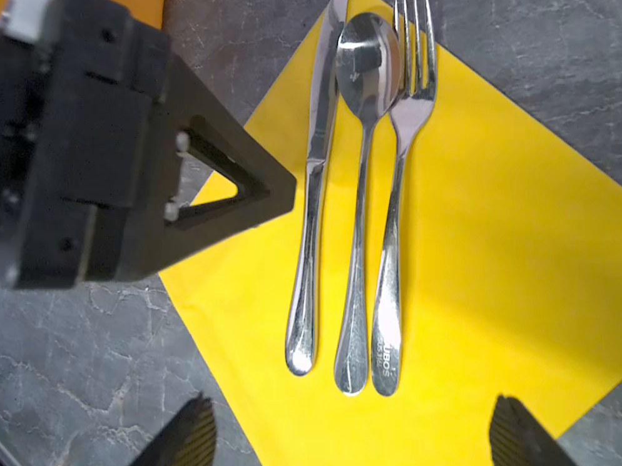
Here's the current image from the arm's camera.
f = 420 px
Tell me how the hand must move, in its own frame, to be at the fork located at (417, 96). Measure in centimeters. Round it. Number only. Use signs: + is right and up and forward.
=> +3, +3, +13
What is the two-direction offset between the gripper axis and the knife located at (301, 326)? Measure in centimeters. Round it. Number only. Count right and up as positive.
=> -2, -7
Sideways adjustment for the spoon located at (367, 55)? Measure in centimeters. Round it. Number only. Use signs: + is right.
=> +1
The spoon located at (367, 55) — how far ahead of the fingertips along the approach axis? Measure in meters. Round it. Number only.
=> 0.13
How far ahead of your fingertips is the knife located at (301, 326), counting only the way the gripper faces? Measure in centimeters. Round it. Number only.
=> 9
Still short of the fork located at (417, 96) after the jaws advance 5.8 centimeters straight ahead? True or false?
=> True
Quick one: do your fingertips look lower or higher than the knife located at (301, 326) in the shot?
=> Lower
